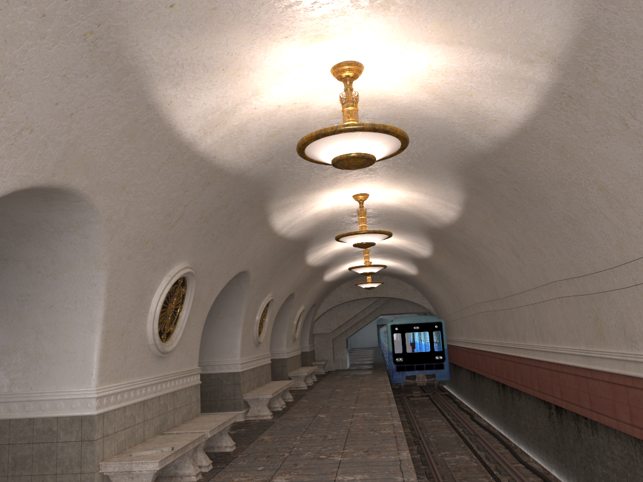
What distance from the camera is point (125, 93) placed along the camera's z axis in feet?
13.4

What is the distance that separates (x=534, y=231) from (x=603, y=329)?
1.56 metres

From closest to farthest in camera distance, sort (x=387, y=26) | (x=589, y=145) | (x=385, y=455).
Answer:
(x=387, y=26) → (x=589, y=145) → (x=385, y=455)

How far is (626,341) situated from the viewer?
6189 millimetres

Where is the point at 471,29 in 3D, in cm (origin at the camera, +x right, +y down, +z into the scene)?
(115, -163, 427)

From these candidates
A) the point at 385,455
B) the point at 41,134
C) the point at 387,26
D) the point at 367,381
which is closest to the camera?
the point at 41,134

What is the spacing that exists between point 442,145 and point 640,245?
2.51m

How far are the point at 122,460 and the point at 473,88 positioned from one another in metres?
4.96

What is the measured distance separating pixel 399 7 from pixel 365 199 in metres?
5.74

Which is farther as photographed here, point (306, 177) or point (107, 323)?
point (306, 177)

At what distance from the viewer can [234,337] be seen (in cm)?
1148

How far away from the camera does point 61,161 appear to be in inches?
160

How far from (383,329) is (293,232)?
21.5 metres

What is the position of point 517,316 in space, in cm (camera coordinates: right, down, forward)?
(374, 144, 1063)

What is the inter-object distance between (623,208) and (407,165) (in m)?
3.28

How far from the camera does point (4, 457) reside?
18.0ft

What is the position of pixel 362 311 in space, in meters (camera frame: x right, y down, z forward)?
(1.85, 3.22, 25.40)

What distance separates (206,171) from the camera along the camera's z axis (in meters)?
6.04

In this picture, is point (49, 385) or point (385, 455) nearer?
point (49, 385)

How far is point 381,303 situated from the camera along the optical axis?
83.2 ft

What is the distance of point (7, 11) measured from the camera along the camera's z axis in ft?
9.53

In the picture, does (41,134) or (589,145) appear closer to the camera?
(41,134)

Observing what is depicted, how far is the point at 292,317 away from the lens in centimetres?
1784
